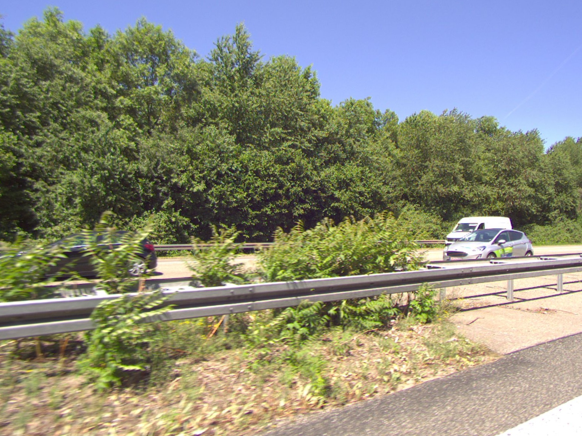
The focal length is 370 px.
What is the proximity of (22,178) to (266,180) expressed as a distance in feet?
53.3

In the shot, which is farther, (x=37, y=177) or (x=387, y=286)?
(x=37, y=177)

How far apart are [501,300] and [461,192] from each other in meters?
43.8

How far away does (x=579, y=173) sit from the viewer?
6196cm

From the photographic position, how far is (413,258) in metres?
5.72

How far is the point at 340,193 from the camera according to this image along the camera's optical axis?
3205 cm

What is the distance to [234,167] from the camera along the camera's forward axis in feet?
91.4

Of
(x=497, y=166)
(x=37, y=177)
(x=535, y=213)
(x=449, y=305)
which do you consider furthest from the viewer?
(x=535, y=213)

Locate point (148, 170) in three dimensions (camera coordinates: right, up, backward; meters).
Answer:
(-9.59, 3.04, -24.64)

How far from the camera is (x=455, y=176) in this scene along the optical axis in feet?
149

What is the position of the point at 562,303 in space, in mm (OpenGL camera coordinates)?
(4938, -1499, -6632)

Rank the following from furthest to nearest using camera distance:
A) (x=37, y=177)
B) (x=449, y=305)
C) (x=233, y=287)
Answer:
(x=37, y=177)
(x=449, y=305)
(x=233, y=287)

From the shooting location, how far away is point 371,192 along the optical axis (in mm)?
35273

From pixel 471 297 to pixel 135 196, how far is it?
922 inches

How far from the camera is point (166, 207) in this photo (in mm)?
25006

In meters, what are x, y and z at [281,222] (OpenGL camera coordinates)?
(-0.87, -0.37, -33.72)

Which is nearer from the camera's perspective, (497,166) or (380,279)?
(380,279)

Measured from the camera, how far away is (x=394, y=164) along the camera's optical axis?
140ft

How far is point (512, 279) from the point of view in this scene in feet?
29.6

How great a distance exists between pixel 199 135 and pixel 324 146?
42.1 feet

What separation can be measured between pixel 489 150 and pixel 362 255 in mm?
55033

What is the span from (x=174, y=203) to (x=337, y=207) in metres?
14.7
